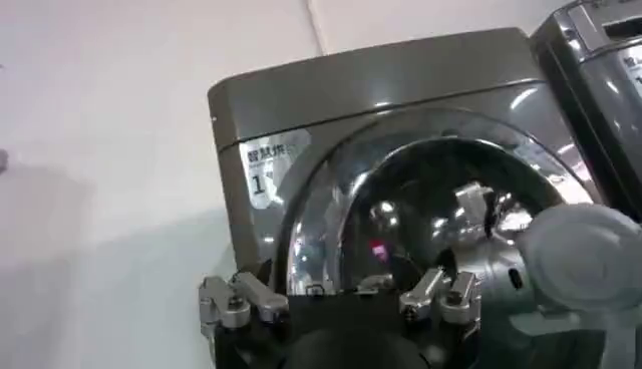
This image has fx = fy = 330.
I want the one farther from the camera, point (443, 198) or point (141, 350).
Point (141, 350)
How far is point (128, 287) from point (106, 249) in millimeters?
171 millimeters
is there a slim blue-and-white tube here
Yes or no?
No
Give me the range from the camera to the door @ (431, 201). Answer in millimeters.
561 millimeters
